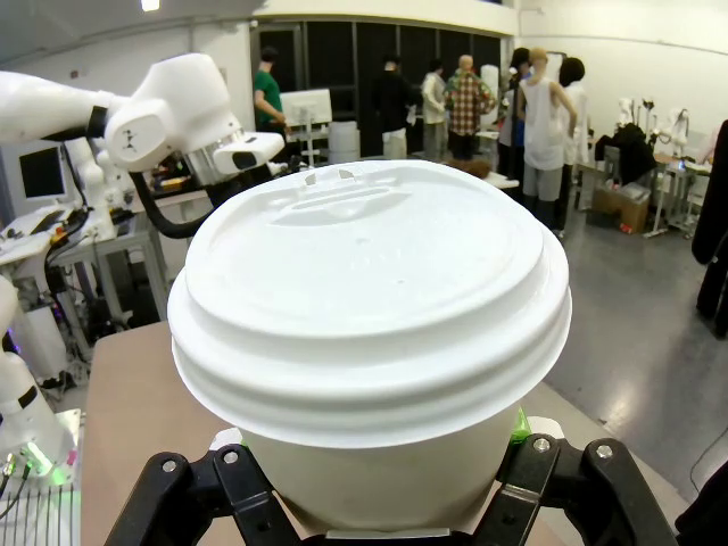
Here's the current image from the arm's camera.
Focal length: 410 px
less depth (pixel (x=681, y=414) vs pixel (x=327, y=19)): Pixel (x=681, y=414)
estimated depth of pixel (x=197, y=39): 500 cm
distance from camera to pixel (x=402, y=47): 608 cm
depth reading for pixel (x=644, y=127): 397 cm
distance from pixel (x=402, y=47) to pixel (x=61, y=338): 636 cm
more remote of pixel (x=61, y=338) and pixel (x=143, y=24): Pixel (x=143, y=24)
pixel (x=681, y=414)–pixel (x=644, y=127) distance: 393 cm
